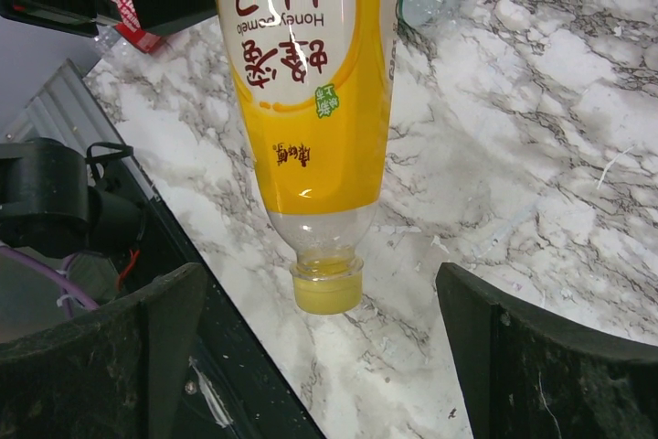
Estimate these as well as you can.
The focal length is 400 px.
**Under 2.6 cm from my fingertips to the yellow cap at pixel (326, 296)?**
Yes.

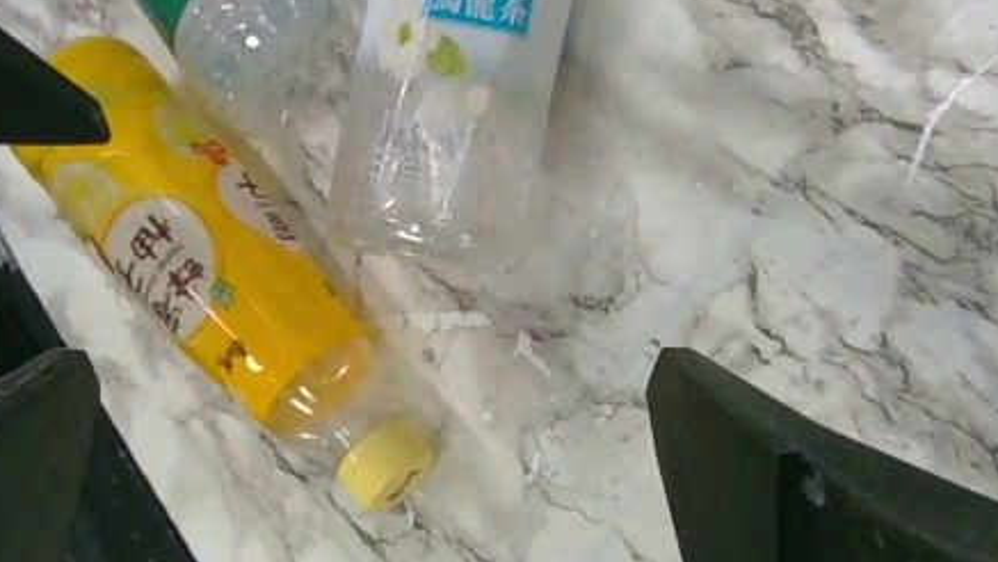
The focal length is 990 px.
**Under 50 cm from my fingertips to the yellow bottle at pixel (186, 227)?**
Yes.

